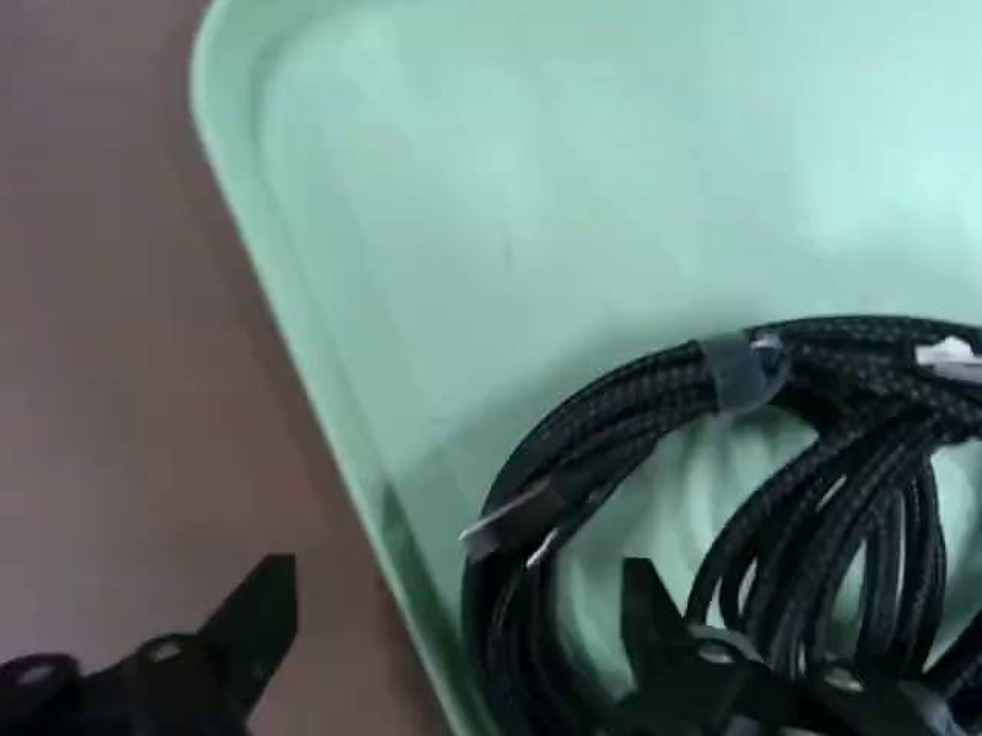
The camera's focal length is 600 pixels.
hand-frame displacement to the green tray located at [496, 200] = right by 0.009m, then up by 0.098m, then forward by 0.022m
